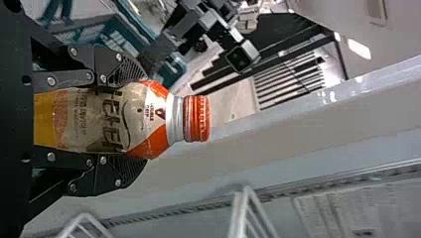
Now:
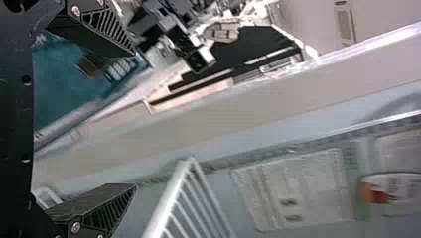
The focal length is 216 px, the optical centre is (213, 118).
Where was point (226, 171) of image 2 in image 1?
[288, 198]
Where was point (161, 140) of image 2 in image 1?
[210, 167]
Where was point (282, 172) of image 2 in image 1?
[358, 200]
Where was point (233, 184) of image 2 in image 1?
[295, 213]
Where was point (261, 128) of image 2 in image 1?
[335, 152]
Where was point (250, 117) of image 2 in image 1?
[321, 140]
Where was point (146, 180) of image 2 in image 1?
[193, 208]
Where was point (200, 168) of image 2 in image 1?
[257, 197]
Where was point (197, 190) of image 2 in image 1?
[257, 225]
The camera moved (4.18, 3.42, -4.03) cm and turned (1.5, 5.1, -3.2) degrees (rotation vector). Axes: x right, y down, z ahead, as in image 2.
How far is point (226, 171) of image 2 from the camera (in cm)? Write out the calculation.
In image 1: (288, 198)
Lens distortion: small
With the camera's turn undone = (288, 198) rotated by (-1.5, -5.1, 3.2) degrees = (263, 206)
Disparity in x = 263 - 226 = 37 px
Pixels from centre = 263 - 213 = 50 px
Depth = (focal length * move right - pixels from centre * move ahead) / disparity = (216 * 4.18 - 50 * (-4.03)) / 37 = (902.88 - (-201.5)) / 37 = 1104.38 / 37 = 29.8 cm
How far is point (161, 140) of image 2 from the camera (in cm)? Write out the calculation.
In image 1: (210, 167)
Lens distortion: small
With the camera's turn undone = (210, 167) rotated by (-1.5, -5.1, 3.2) degrees = (188, 172)
Disparity in y = 172 - 140 = 32 px
Pixels from centre = 172 - 118 = 54 px
Depth = (focal length * move down - pixels from centre * move ahead) / disparity = (216 * 3.42 - 54 * (-4.03)) / 32 = (738.72 - (-217.62)) / 32 = 956.34 / 32 = 29.9 cm
